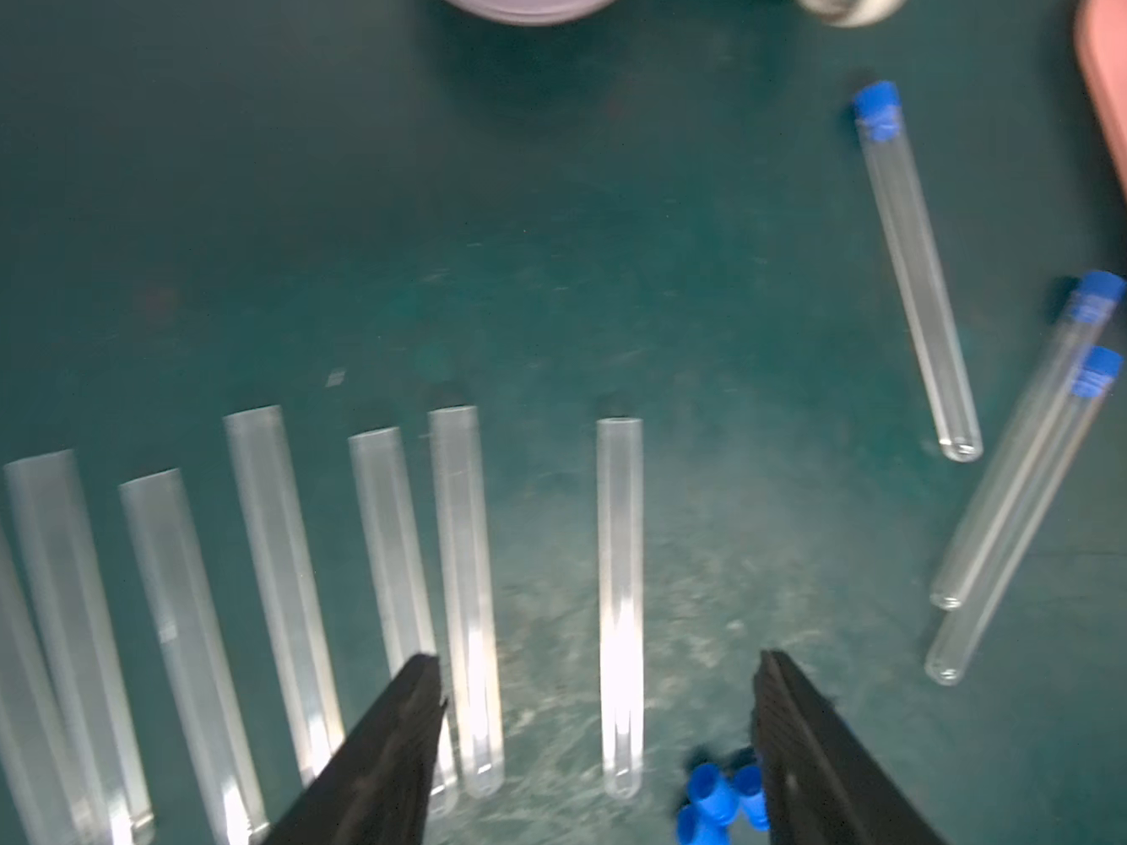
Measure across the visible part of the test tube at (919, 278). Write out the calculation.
Real size ≈ 16.2 cm
Opposite edges: (871, 85), (965, 462)
Apparent size = sqrt((965 - 871)^2 + (462 - 85)^2) = 389 px
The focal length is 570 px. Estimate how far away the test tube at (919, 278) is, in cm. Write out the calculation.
Distance from the camera = focal length * real size / apparent size = 570 * 16.2 / 389 = 23.7 cm
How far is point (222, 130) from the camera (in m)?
0.22
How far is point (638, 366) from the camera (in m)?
0.24
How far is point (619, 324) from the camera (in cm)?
23.9
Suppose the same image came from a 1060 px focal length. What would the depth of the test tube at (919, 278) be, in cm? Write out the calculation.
Distance from the camera = focal length * real size / apparent size = 1060 * 16.2 / 389 = 44.1 cm
